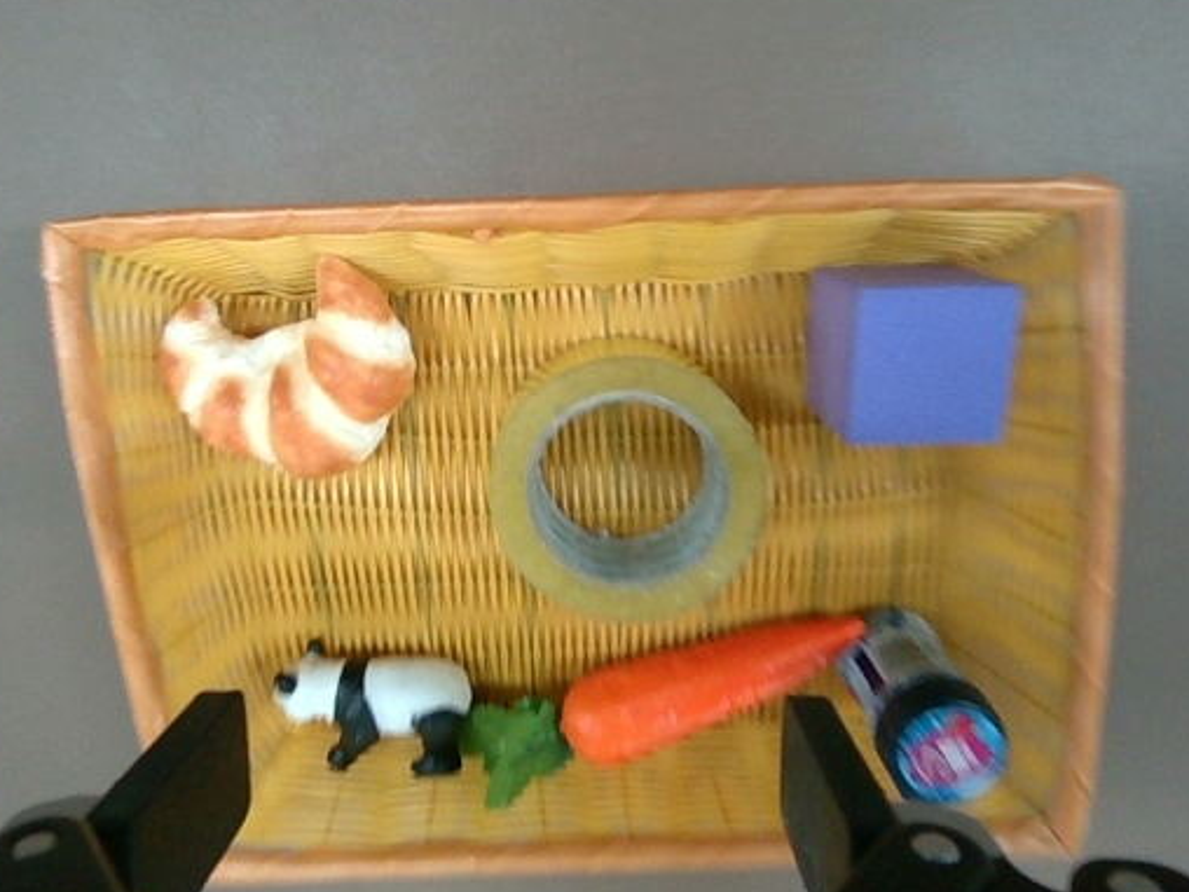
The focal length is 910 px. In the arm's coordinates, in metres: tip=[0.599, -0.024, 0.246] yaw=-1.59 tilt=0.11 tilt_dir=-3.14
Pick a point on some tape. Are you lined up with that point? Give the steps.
Tape: pixel (654, 572)
Where the gripper would land: (544, 457)
Gap right in the picture: about 0.045 m
Gap up in the picture: about -0.051 m
Picture right, in the arm's axes = (cos(yaw), sin(yaw)) = (cos(-1.59), sin(-1.59)) = (-0.019, -1.000)
Picture up, in the arm's axes = (-sin(yaw), cos(yaw)) = (1.000, -0.019)
Move = gap right * picture right + gap up * picture up = 0.045 * (-0.019, -1.000) + (-0.051) * (1.000, -0.019) = (-0.052, -0.044) m
New position = tip + move = (0.599, -0.024) + (-0.052, -0.044) = (0.547, -0.068) m
Length of the move = sqrt((-0.052)^2 + (-0.044)^2) = 0.068 m
Lined up (within 0.02 m)? 0.068 >= 0.02, so no
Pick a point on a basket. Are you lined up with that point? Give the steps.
Basket: pixel (232, 560)
Where the gripper would land: (544, 457)
Gap right in the picture: about -0.145 m
Gap up in the picture: about -0.055 m
Picture right, in the arm's axes = (cos(yaw), sin(yaw)) = (cos(-1.59), sin(-1.59)) = (-0.019, -1.000)
Picture up, in the arm's axes = (-sin(yaw), cos(yaw)) = (1.000, -0.019)
Move = gap right * picture right + gap up * picture up = -0.145 * (-0.019, -1.000) + (-0.055) * (1.000, -0.019) = (-0.052, 0.146) m
New position = tip + move = (0.599, -0.024) + (-0.052, 0.146) = (0.547, 0.122) m
Length of the move = sqrt((-0.052)^2 + 0.146^2) = 0.155 m
Lined up (within 0.02 m)? 0.155 >= 0.02, so no
